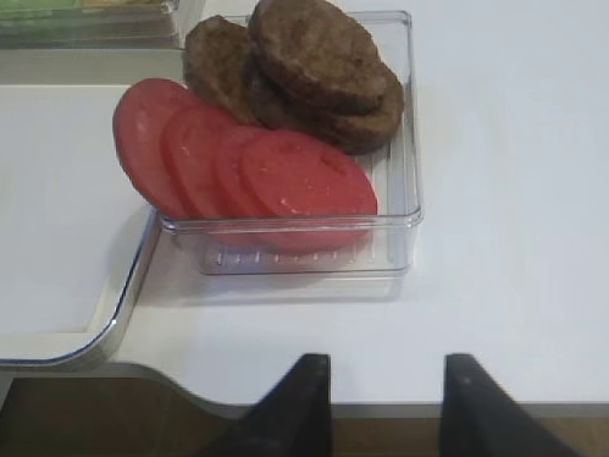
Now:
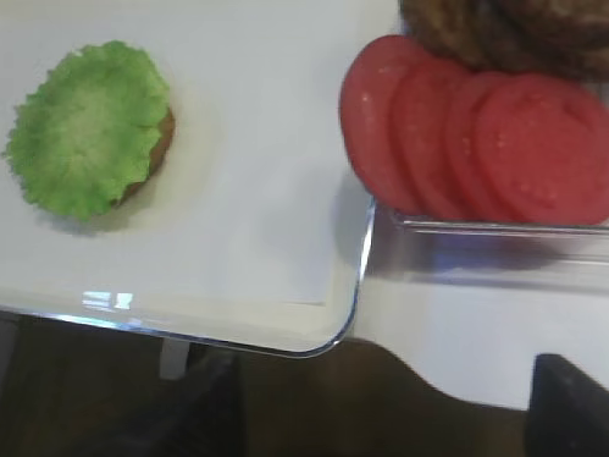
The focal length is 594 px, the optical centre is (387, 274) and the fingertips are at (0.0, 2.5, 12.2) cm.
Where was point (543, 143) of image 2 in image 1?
[303, 177]
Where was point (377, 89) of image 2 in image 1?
[153, 114]
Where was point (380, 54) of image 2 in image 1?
[157, 90]
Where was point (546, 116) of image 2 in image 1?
[306, 162]
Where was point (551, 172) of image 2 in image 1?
[309, 198]
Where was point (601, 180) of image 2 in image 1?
[352, 209]
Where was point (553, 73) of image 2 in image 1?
[314, 135]
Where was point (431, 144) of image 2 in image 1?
[202, 163]
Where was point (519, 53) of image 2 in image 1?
[284, 116]
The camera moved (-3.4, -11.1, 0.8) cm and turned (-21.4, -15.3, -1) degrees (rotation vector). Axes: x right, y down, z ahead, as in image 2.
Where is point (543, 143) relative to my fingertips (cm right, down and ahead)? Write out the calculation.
Same point in image 1: (303, 177)
Lens distortion: small
With the camera's turn undone = (303, 177) rotated by (21.4, 15.3, 1) degrees = (468, -79)
Parallax in y = -79 − 143 = -222 px
Pixels from centre = -79 − 274 = -353 px
Depth = (focal length × move down − pixels from centre × move ahead) ÷ parallax = (594 × (-11.1) − (-353) × 0.8) ÷ (-222) = (-6593.4 − (-282.4)) ÷ (-222) = -6311 ÷ (-222) = 28.4 cm
Right of the camera = (x − centre x) × depth ÷ focal length = (543 − 387) × 28.4 ÷ 594 = 7.5 cm
Down from the camera = (y − centre y) × depth ÷ focal length = (143 − 274) × 28.4 ÷ 594 = -6.3 cm
Offset = (right, down, depth) − fingertips = (7.5, -6.3, 28.4) − (0.0, 2.5, 12.2) = (7.5, -8.8, 16.2) cm
Would the fingertips close on that exact spot? no
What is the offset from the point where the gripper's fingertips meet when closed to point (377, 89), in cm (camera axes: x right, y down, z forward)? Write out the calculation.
Same point in image 1: (153, 114)
Lens distortion: small
With the camera's turn undone = (153, 114) rotated by (21.4, 15.3, 1) degrees = (303, -146)
Parallax in y = -146 − 89 = -235 px
Pixels from centre = -146 − 274 = -420 px
Depth = (focal length × move down − pixels from centre × move ahead) ÷ parallax = (594 × (-11.1) − (-420) × 0.8) ÷ (-235) = (-6593.4 − (-336)) ÷ (-235) = -6257.4 ÷ (-235) = 26.6 cm
Right of the camera = (x − centre x) × depth ÷ focal length = (377 − 387) × 26.6 ÷ 594 = -0.4 cm
Down from the camera = (y − centre y) × depth ÷ focal length = (89 − 274) × 26.6 ÷ 594 = -8.3 cm
Offset = (right, down, depth) − fingertips = (-0.4, -8.3, 26.6) − (0.0, 2.5, 12.2) = (-0.4, -10.8, 14.4) cm
Would the fingertips close on that exact spot? no
